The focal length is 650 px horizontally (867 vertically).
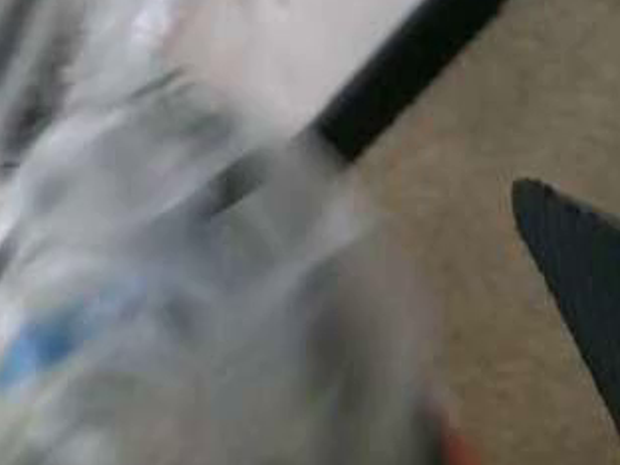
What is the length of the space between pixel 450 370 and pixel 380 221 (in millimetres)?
108

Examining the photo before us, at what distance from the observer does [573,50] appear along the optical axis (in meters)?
0.47

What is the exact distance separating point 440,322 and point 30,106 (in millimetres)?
288

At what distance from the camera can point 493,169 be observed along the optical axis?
471mm

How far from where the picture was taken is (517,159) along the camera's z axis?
1.523 ft

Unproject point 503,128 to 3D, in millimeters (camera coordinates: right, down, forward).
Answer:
(130, -55, 478)

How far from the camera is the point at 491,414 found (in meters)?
0.41

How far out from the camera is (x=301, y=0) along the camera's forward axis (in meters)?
0.46

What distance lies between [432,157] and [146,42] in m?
0.22

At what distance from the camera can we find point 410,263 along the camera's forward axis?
1.590 ft

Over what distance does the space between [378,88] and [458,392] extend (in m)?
0.18

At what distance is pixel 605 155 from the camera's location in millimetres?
431

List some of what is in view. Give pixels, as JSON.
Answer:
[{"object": "garbage bag", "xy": [159, 380]}]

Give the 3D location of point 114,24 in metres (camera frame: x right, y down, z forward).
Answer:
(-0.125, -0.100, 0.395)

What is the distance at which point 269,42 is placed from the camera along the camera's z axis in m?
0.47
